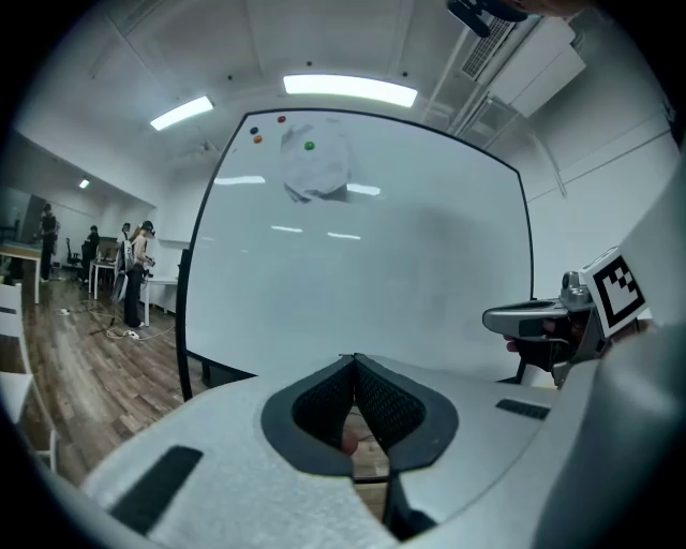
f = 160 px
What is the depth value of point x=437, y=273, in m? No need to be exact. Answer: About 0.40 metres from the camera.
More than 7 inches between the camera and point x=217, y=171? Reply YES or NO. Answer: YES
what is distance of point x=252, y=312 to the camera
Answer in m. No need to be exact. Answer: Depth: 0.37 metres.
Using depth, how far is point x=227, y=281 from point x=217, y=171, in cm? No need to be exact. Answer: Best guess: 38 centimetres.
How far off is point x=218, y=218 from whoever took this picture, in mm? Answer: It's roughly 386 millimetres from the lens.
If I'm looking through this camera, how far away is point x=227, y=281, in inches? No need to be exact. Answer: About 15 inches from the camera.
